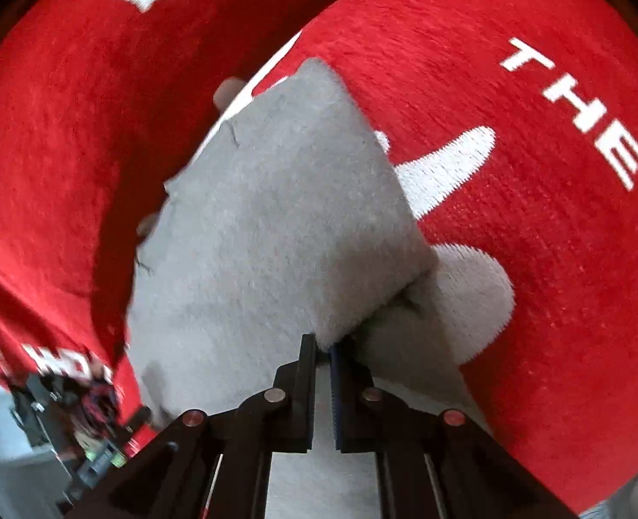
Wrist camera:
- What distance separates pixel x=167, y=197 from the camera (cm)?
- Around 28 cm
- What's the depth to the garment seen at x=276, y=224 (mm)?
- Around 151 mm
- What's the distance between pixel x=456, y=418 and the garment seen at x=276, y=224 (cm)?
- Around 13 cm
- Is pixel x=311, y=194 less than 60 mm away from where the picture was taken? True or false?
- False
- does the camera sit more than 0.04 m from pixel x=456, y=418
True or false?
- True
